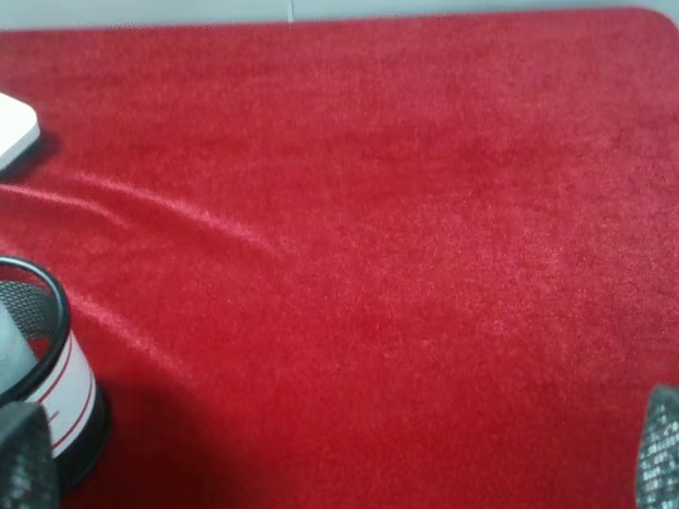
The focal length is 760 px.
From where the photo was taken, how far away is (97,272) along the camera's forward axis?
48.0cm

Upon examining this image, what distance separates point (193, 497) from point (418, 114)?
331 millimetres

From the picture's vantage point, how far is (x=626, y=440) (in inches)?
15.95

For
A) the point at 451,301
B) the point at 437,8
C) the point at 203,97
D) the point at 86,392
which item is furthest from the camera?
the point at 437,8

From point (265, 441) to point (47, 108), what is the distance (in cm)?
33.7

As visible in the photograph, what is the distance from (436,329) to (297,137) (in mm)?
194

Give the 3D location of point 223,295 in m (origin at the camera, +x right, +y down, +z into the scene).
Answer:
(-0.072, 0.025, 0.469)

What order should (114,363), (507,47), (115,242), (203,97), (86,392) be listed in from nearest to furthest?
(86,392) < (114,363) < (115,242) < (203,97) < (507,47)

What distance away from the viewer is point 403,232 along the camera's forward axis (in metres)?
0.503

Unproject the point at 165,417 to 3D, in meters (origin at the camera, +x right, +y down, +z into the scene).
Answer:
(-0.095, 0.089, 0.414)

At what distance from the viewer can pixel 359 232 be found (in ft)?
1.650

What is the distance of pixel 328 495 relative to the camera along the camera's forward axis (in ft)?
1.263

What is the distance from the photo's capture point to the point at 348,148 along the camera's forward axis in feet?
1.828

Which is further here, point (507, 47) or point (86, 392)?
point (507, 47)

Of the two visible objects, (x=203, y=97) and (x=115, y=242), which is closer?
(x=115, y=242)

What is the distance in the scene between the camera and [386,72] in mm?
616

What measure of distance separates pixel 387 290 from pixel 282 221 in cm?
9.0

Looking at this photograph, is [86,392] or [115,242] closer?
[86,392]

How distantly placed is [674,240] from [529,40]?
229 millimetres

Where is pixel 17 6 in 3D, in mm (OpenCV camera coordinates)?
(-288, -221, 676)

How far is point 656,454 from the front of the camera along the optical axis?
0.108 meters

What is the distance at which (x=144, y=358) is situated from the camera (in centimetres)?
43.8

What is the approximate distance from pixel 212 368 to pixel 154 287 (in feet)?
0.238
